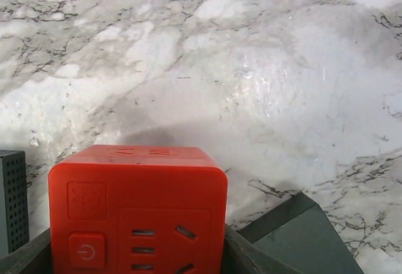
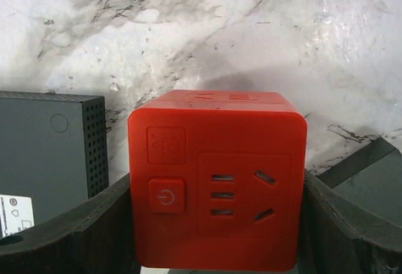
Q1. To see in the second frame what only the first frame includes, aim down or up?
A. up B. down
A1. A

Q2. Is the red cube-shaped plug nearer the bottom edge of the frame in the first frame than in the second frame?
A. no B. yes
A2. B

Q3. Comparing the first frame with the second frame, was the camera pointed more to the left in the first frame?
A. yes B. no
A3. B

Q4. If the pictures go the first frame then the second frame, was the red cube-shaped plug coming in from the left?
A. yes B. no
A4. A

